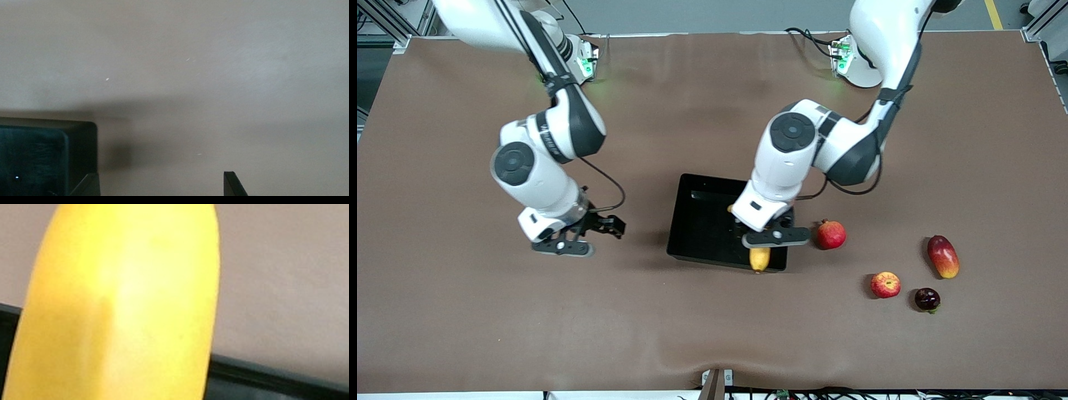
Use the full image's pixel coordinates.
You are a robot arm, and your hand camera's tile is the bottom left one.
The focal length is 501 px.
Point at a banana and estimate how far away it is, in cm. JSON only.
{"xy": [106, 372], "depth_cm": 9.8}
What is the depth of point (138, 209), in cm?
10.6
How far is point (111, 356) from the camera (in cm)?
9.8
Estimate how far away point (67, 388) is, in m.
0.10
